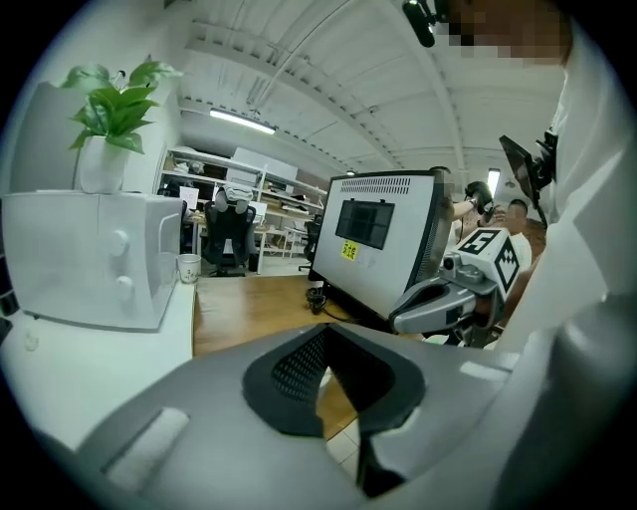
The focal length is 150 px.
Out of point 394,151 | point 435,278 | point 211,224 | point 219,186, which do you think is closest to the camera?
point 435,278

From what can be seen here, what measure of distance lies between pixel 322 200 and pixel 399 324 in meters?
4.453

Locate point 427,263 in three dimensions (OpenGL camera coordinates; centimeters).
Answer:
(28.1, -2.6, -35.3)

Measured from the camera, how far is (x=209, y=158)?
2.288 m

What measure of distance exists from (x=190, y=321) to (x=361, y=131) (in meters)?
3.264

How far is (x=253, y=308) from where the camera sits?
42.3 centimetres

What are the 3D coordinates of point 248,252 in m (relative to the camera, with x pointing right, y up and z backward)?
(-0.853, 0.016, -1.643)

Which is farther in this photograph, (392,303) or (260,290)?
(260,290)

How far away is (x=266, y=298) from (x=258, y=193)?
300.7 centimetres

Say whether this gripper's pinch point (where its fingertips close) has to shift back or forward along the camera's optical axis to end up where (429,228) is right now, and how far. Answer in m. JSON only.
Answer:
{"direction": "forward", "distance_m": 0.201}

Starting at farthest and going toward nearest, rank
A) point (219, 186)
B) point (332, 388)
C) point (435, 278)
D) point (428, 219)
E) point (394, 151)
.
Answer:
1. point (394, 151)
2. point (219, 186)
3. point (428, 219)
4. point (332, 388)
5. point (435, 278)

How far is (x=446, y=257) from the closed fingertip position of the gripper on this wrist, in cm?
19.6

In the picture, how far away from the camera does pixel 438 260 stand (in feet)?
1.564

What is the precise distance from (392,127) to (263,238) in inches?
113.94

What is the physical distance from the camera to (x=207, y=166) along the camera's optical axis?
314.5cm

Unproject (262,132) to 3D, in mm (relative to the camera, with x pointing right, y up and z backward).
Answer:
(-1364, 2774, -2765)

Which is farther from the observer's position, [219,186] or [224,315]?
[219,186]

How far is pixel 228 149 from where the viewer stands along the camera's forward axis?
316.2 centimetres

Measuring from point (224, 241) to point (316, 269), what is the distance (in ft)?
4.182

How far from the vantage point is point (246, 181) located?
3.589 meters

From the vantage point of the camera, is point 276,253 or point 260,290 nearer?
point 260,290

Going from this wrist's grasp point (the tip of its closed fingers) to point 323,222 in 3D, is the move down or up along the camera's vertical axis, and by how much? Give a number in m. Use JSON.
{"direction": "up", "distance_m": 0.183}

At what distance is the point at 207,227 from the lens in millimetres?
1327

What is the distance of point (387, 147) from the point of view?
8.723ft

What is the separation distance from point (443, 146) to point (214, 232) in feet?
12.351

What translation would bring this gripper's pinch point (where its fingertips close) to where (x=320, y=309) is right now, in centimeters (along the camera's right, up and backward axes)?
(-1.1, -12.9, -36.7)

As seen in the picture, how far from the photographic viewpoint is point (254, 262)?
2.358 m
